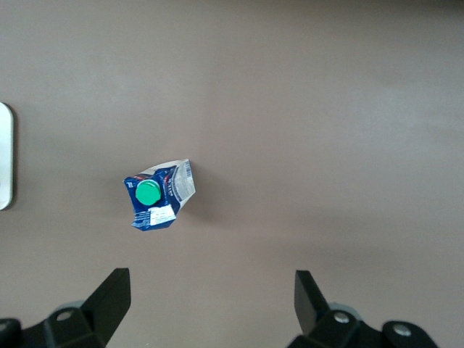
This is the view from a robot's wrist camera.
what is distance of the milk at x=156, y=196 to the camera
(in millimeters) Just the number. 377
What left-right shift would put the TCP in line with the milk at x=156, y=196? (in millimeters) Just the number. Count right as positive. -92
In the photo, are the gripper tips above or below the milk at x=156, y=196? below
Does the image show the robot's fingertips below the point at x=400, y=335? no
